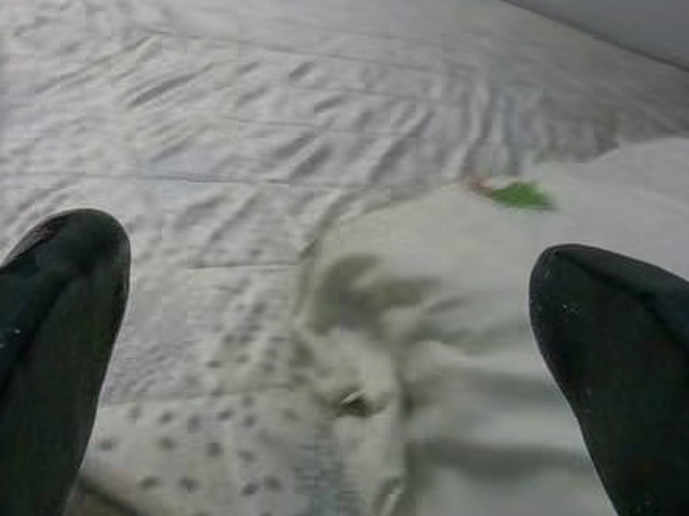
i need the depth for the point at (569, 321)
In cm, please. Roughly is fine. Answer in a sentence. The point at (569, 321) appears at a camera distance of 10 cm.
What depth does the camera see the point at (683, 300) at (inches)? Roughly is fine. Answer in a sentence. The point at (683, 300) appears at a camera distance of 3 in.
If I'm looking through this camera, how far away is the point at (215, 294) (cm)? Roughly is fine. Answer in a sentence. The distance from the camera to the point at (215, 294) is 41 cm.
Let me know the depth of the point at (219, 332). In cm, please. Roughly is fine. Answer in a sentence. The depth of the point at (219, 332) is 38 cm.
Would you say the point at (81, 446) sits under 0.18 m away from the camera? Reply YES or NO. YES
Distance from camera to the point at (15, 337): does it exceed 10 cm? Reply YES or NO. NO
